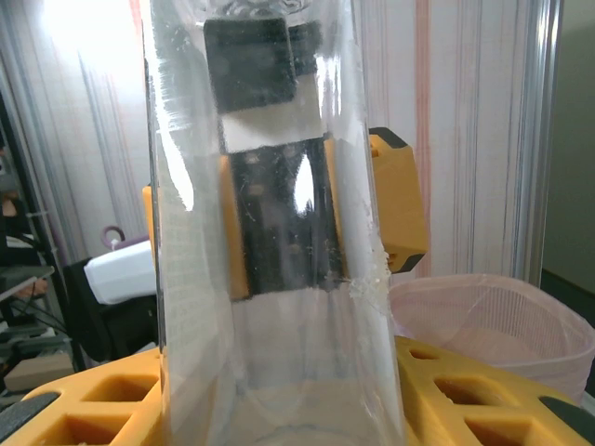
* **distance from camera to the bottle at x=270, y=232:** 6 cm
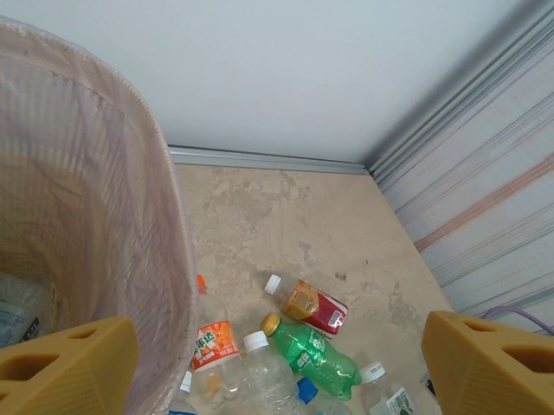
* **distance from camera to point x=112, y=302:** 25 cm
